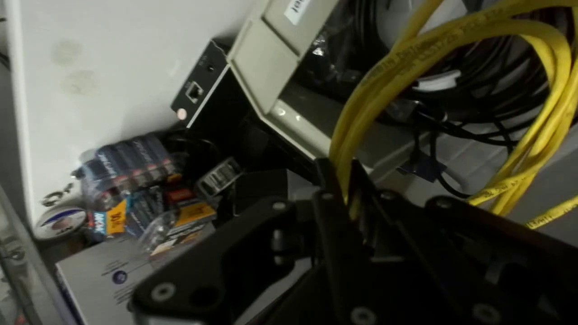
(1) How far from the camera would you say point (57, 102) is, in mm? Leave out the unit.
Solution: 224
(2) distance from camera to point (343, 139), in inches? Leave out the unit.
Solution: 6.3
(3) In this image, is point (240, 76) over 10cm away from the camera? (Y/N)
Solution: Y
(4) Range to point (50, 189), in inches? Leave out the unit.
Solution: 11.2
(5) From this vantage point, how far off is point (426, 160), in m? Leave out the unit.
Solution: 0.368
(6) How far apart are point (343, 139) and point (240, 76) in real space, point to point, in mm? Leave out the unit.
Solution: 124
